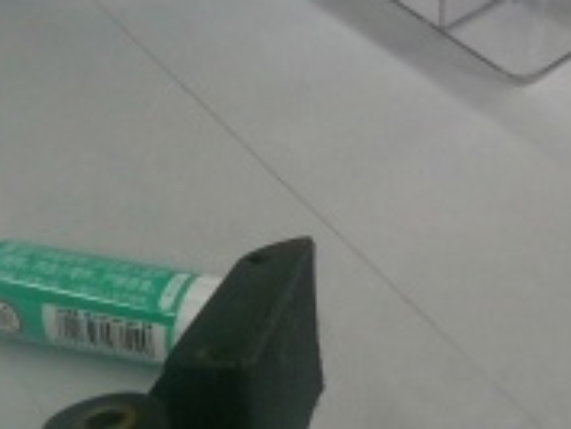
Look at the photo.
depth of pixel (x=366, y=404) around 17.4 cm
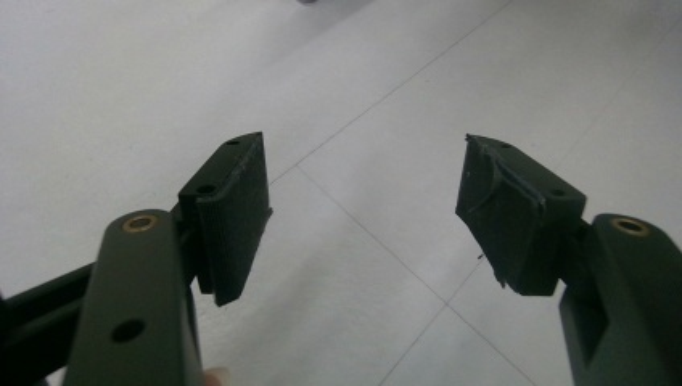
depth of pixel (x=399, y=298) around 14.0 cm
